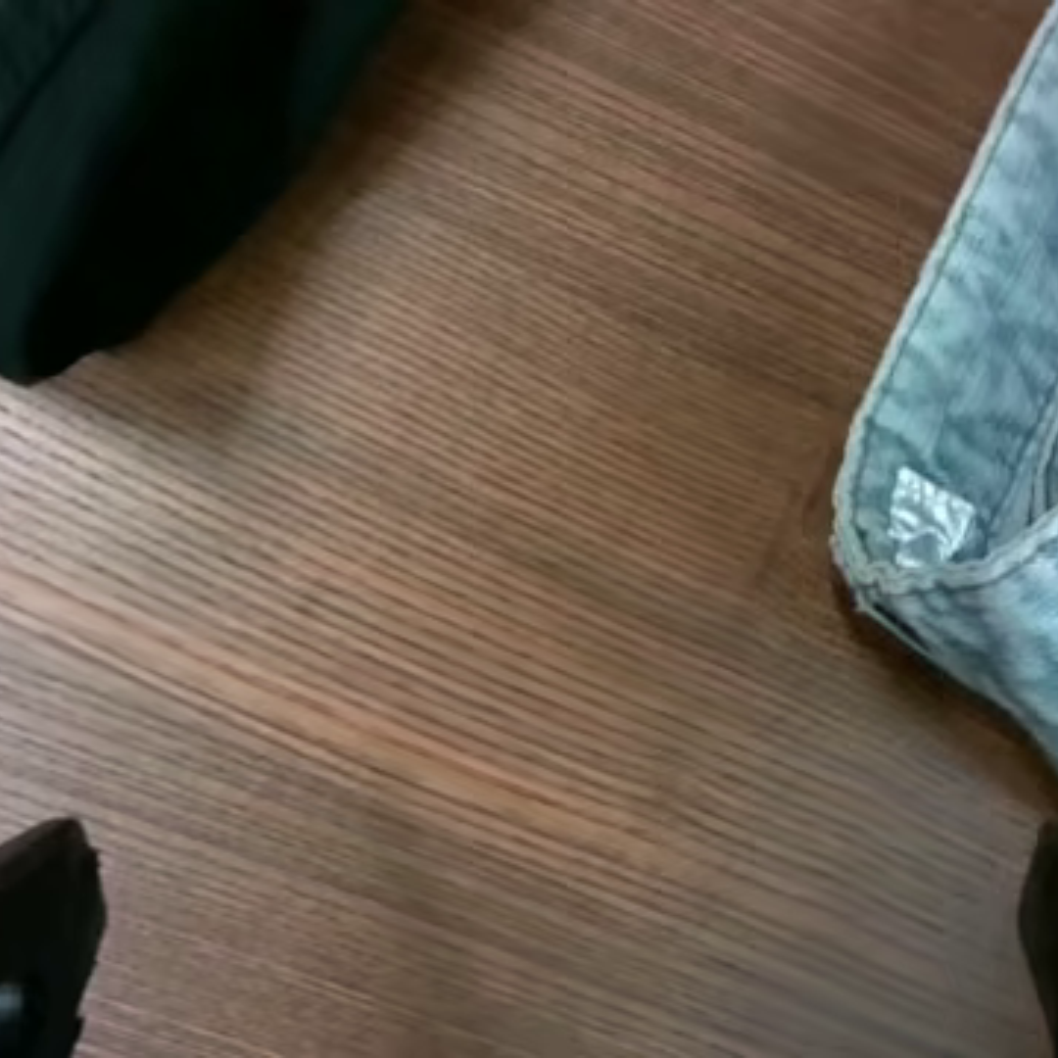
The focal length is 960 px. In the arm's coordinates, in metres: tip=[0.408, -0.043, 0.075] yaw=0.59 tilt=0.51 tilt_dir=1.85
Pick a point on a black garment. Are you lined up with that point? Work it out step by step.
Black garment: at (1, 160)
Where the gripper would land: (485, 723)
Gap right in the image ≈ -0.066 m
Gap up in the image ≈ 0.081 m
Image right, in the arm's axes = (cos(yaw), sin(yaw)) = (cos(0.59), sin(0.59)) = (0.831, 0.556)
Image up, in the arm's axes = (-sin(yaw), cos(yaw)) = (-0.556, 0.831)
Move = gap right × image right + gap up × image up = -0.066 × (0.831, 0.556) + 0.081 × (-0.556, 0.831) = (-0.100, 0.031) m
Target = tip + move = (0.408, -0.043) + (-0.100, 0.031) = (0.308, -0.012) m
Length of the move = √((-0.100)² + 0.031²) = 0.105 m
Lined up (within 0.02 m)? 0.105 ≥ 0.02, so no
